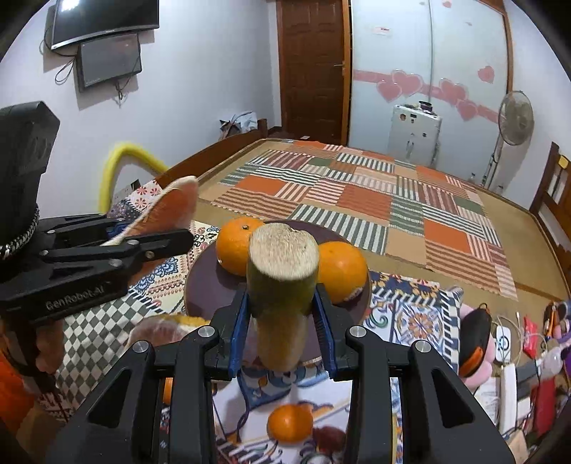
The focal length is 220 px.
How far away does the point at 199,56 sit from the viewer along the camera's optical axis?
3.951 feet

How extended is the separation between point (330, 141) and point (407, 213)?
6.906ft

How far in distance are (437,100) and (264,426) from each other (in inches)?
83.13

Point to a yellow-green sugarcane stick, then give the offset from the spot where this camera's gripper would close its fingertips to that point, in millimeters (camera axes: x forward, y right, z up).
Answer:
[281, 285], offset (-42, 0, 17)

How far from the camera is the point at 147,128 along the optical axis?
1103 mm

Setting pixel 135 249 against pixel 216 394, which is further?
pixel 216 394

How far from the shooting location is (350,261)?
0.617 ft

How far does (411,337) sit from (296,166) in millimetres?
859

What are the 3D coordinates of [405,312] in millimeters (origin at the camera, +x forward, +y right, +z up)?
(201, 137, -83)

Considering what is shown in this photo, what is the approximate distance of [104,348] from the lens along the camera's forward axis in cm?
16.8

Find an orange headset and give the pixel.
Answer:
(473, 346)

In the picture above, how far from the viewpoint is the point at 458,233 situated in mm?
561

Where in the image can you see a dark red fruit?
(329,439)

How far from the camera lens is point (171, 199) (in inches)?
5.23

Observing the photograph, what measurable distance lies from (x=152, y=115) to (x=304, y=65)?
6.061 ft

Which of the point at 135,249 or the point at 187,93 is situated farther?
the point at 187,93

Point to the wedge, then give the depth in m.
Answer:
(175, 203), 0.136 m

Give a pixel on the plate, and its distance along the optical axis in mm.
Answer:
(200,285), 224 mm

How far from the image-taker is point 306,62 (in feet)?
6.379

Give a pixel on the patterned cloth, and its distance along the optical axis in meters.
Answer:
(410, 314), 0.198 meters

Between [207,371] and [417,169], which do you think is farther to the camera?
[417,169]

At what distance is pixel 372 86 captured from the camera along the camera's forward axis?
4.661 feet

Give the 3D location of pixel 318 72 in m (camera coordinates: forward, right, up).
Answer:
(1.971, 0.448, 1.856)
